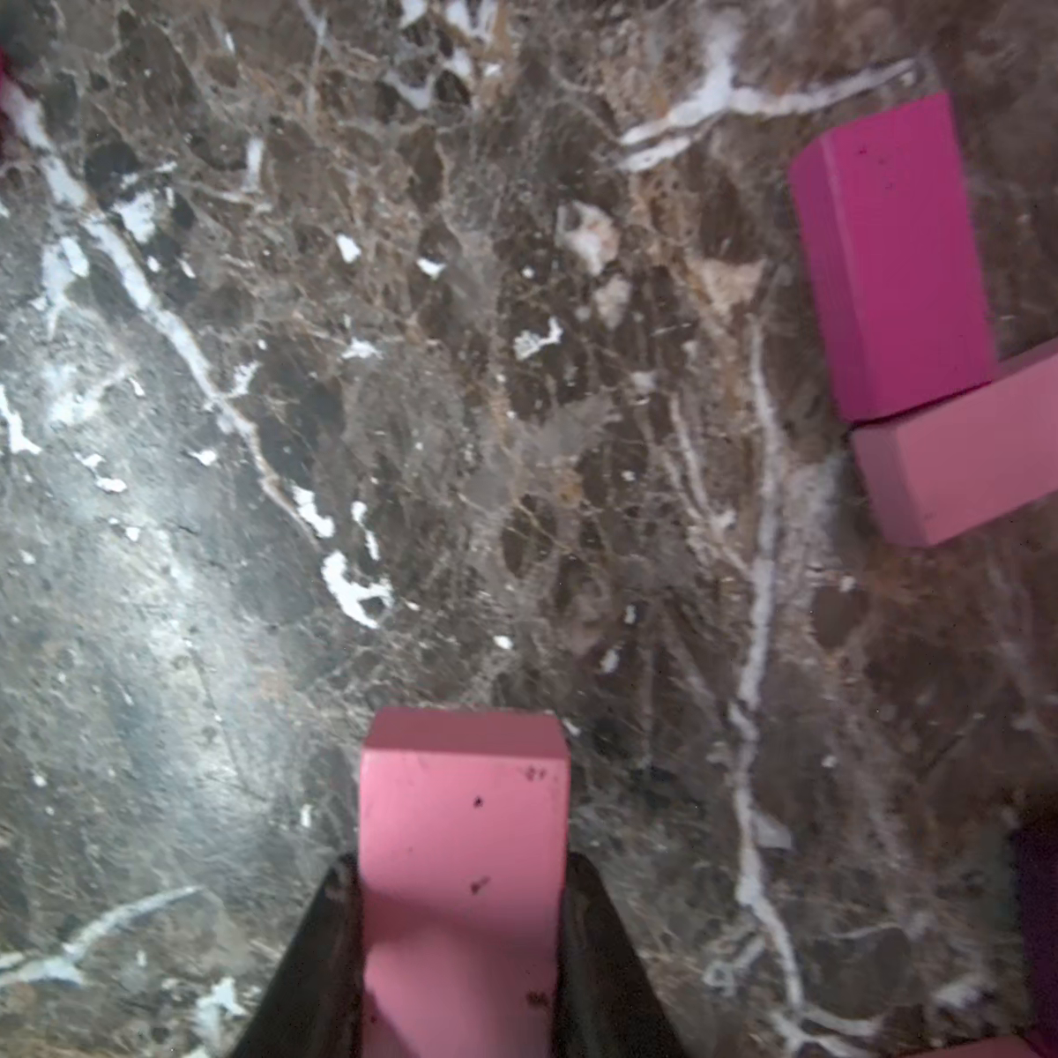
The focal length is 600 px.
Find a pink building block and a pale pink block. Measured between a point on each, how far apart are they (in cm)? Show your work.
Pink building block: pixel (878, 178), depth: about 13.1 cm
Pale pink block: pixel (461, 777), depth: about 8.1 cm
Offset across the image: about 14.0 cm
Depth offset = 13.1 - 8.1 = 5.0 cm
Distance = sqrt(offset across the image^2 + depth offset^2) = sqrt(14.0^2 + 5.0^2) = 14.9 cm
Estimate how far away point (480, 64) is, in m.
0.140
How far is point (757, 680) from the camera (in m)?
0.161
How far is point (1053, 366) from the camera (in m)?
0.137
